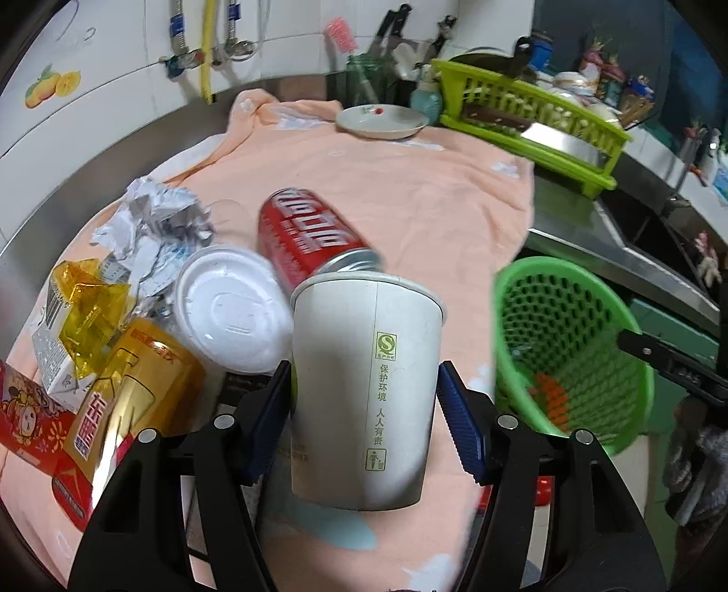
For this photo, is the white lid near <232, 310> or the peach towel near <409, 205> closer to the camera?
(a) the white lid
(b) the peach towel
Answer:
(a) the white lid
Let me check the distance from the red cola can near <309, 237> to the peach towel near <409, 205>.
(a) 0.177 meters
(b) 0.089 meters
(c) 0.125 meters
(d) 0.063 meters
Answer:
(a) 0.177 meters
The white paper cup near <364, 391> — how wide is it in reality?
(a) 0.012 meters
(b) 0.115 meters
(c) 0.026 meters
(d) 0.054 meters
Answer:
(d) 0.054 meters
i need the depth for the plate near <382, 121>
(a) 1.073 meters
(b) 0.510 meters
(c) 0.243 meters
(d) 2.257 meters
Answer:
(b) 0.510 meters
